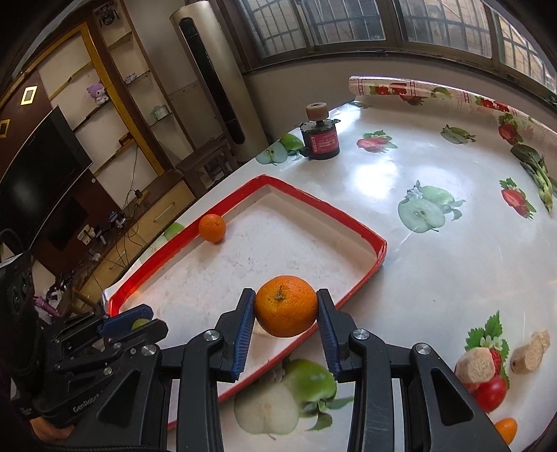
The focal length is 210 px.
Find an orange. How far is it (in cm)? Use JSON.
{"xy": [285, 305], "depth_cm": 10.5}
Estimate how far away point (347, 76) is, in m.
1.06
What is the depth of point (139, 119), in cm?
129.7
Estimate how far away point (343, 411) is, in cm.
12.0
